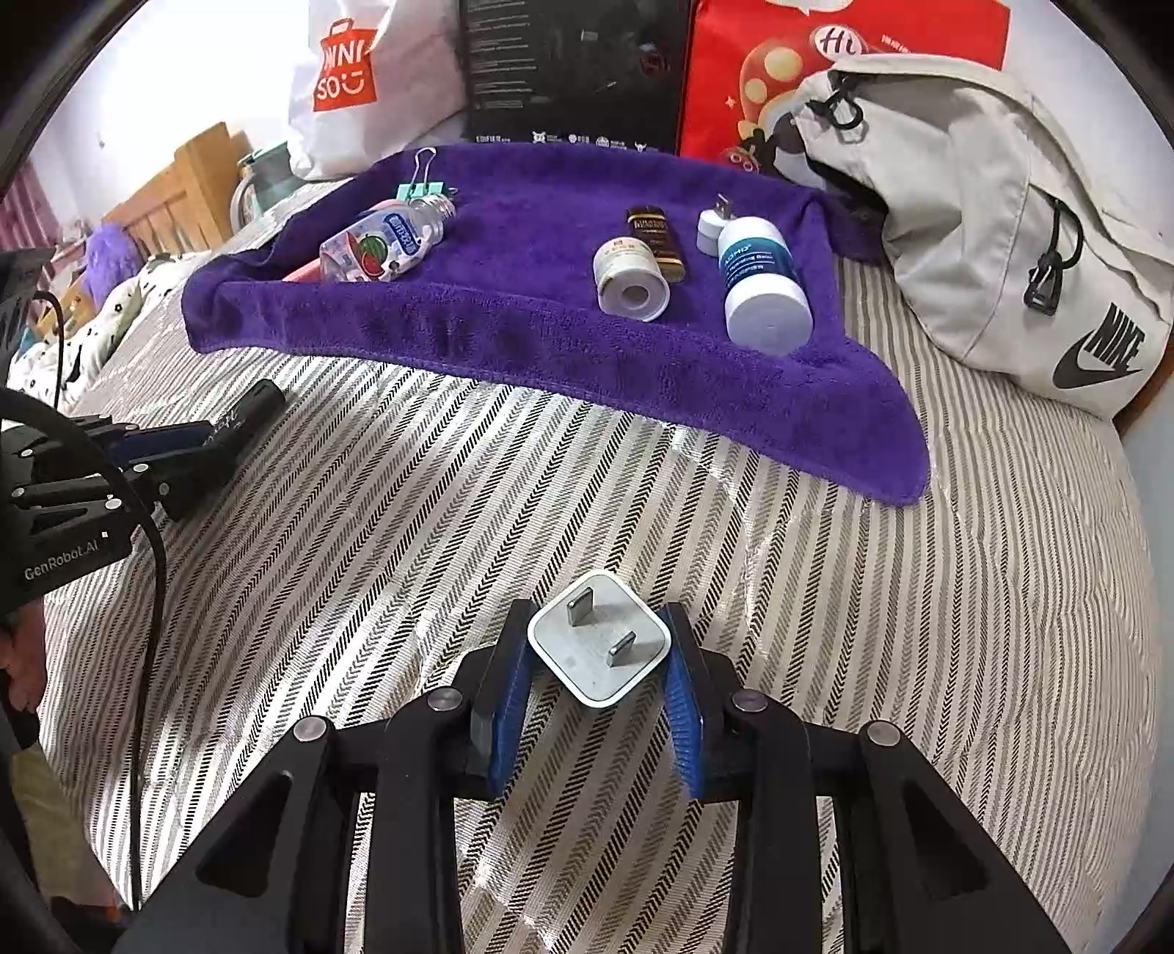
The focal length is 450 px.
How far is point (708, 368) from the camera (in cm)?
13.3
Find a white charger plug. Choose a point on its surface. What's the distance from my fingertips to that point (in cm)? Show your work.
Where the fingertips would meet: pixel (600, 623), depth ≈ 12.9 cm
White charger plug: pixel (599, 646), depth ≈ 9.6 cm
Forward = object depth - fingertip depth = 9.6 - 12.9 = -3.3 cm
Right of the fingertips ≈ -0.1 cm
Down from the fingertips ≈ -0.4 cm
Total distance = √(forward² + right² + down²) = √((-3.3)² + (-0.1)² + (-0.4)²) = 3.3 cm
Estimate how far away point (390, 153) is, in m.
0.32
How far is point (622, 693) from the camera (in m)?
0.09
